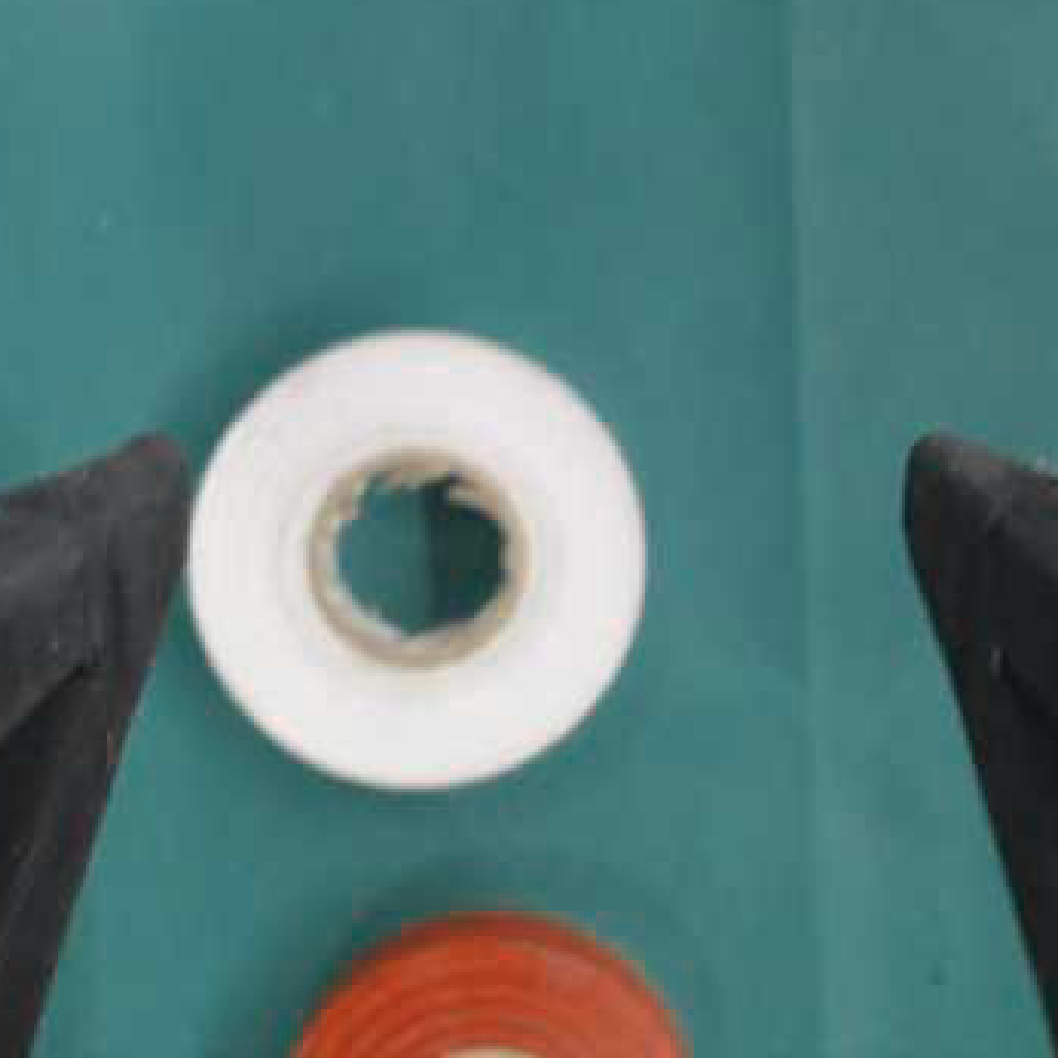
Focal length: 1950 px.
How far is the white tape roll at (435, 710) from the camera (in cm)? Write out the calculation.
Real size ≈ 7.7 cm
Edge pixels: (417, 331), (417, 787)
Size in the image = 787 − 331 = 456 px
Distance = focal length × real size ÷ size in the image = 1950 × 7.7 ÷ 456 = 32.9 cm
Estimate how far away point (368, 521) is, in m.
0.343
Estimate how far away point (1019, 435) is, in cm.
34.5
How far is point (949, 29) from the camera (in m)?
0.343
